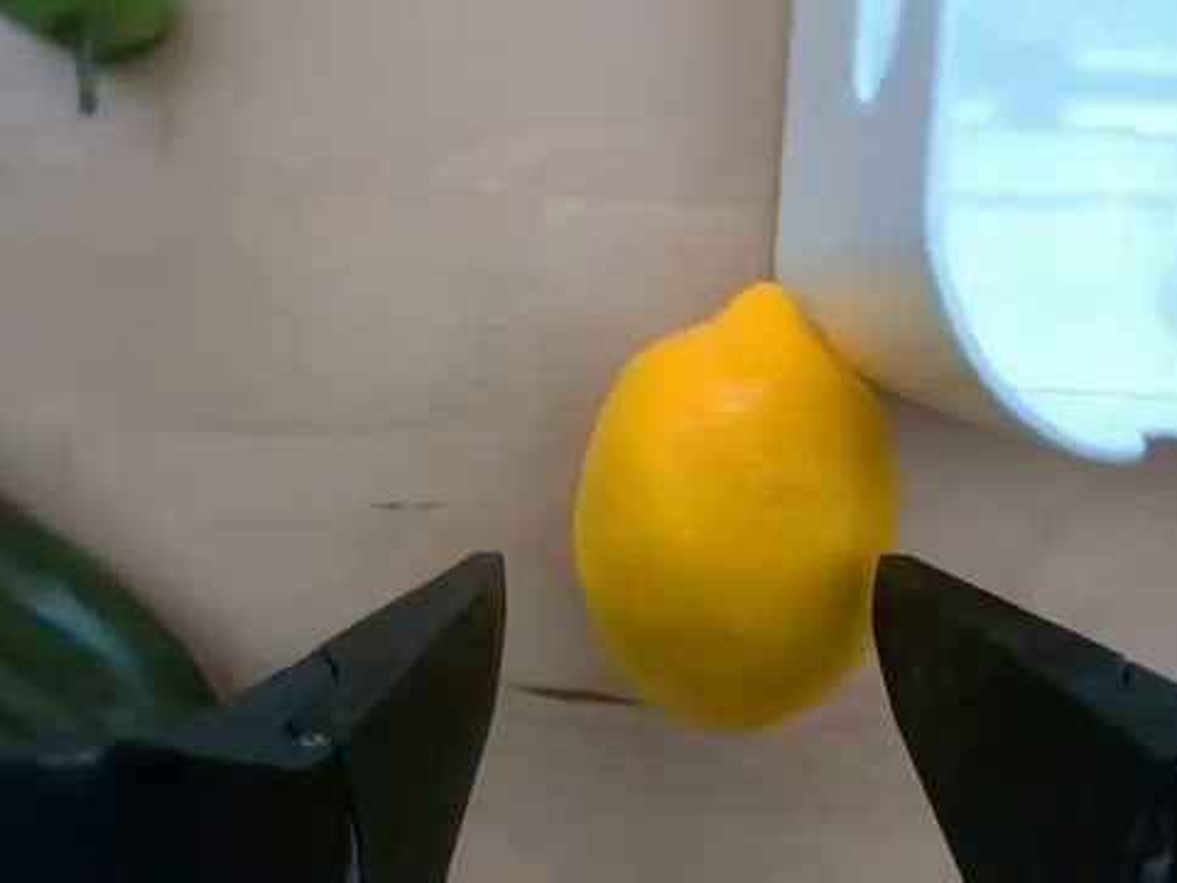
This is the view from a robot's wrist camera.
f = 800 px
**Depth reading at the yellow lemon?
1) 0.06m
2) 0.21m
3) 0.12m
4) 0.40m**
3)

**So how far away from us is the white tray in this picture?
1) 0.03m
2) 0.06m
3) 0.11m
4) 0.21m**
3)

**Measure the width of the yellow lemon from the image.
1) 0.03m
2) 0.05m
3) 0.09m
4) 0.02m**
2)

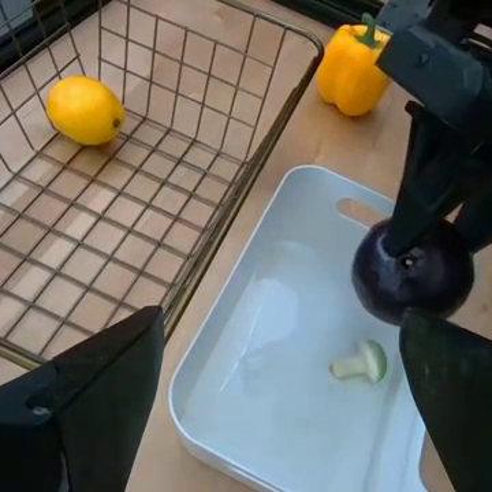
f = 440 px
**Depth reading at the yellow pepper?
1) 0.42m
2) 0.19m
3) 0.90m**
1)

**So how far away from us is the dark purple ball in this picture?
1) 0.12m
2) 0.25m**
2)

**Measure the width of the yellow pepper from the image.
1) 0.05m
2) 0.03m
3) 0.07m**
3)

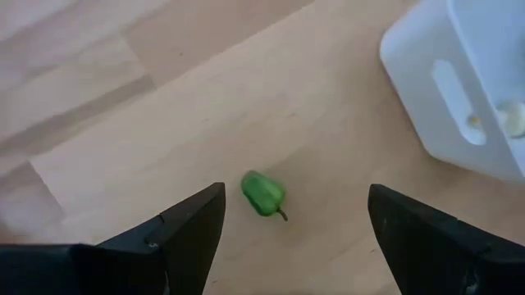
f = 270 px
**Depth reading at the small green pepper?
1) 0.20m
2) 0.11m**
1)

**Measure the width of the small green pepper from the image.
1) 0.13m
2) 0.04m
3) 0.07m
4) 0.25m**
2)

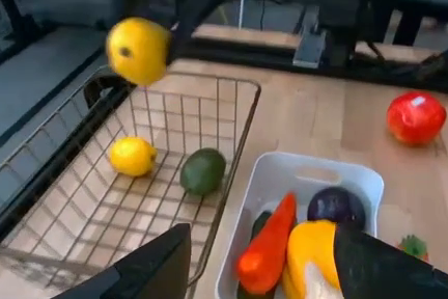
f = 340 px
**Depth reading at the dark green avocado?
1) 0.23m
2) 1.30m
3) 0.41m
4) 0.73m**
3)

**Measure the width of the dark green avocado from the image.
1) 0.10m
2) 0.07m**
2)

